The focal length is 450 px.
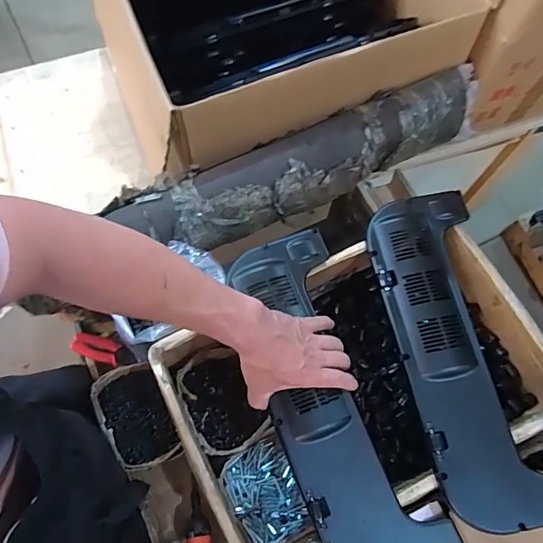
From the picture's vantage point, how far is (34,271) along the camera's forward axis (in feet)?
1.264

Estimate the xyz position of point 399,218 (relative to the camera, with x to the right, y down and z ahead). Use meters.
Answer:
(0.194, -0.078, 0.711)

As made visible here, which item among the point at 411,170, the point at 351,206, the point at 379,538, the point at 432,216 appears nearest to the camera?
the point at 379,538

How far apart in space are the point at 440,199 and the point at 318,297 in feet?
0.828

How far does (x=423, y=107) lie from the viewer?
81.4cm

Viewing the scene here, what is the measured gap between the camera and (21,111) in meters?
1.042

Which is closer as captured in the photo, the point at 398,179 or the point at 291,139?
the point at 291,139

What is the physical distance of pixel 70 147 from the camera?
1014mm

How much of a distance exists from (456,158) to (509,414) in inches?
25.31

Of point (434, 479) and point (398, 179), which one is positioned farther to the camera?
point (398, 179)

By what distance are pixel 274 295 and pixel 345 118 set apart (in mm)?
361

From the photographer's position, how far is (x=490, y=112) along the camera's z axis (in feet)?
3.220

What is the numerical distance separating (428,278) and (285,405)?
0.281 m

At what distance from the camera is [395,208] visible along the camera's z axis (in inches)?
28.39

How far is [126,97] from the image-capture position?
1.135m

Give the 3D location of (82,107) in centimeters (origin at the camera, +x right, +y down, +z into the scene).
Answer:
(-44.0, -37.7, 105.1)

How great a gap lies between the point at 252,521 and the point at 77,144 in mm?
859

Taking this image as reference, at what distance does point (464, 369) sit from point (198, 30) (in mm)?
816

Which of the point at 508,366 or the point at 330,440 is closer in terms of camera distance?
the point at 330,440

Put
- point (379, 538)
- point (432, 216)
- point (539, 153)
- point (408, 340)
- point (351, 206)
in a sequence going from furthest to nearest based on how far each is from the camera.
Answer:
point (539, 153), point (351, 206), point (432, 216), point (408, 340), point (379, 538)

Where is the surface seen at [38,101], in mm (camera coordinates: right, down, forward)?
(-547, -395, 1054)

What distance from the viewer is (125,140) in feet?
3.318

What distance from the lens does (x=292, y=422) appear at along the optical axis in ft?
1.887
